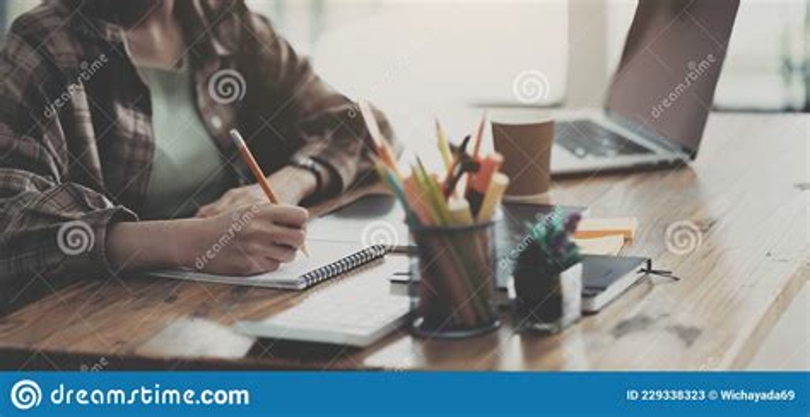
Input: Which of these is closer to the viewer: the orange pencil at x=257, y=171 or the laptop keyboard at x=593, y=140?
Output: orange pencil
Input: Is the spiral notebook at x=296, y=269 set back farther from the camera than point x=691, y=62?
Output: no
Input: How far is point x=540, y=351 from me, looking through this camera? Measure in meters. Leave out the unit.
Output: 1.429
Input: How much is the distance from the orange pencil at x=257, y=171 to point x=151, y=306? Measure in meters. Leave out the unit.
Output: 0.182
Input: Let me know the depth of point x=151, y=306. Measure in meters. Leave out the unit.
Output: 1.585
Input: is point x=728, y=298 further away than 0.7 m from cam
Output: yes
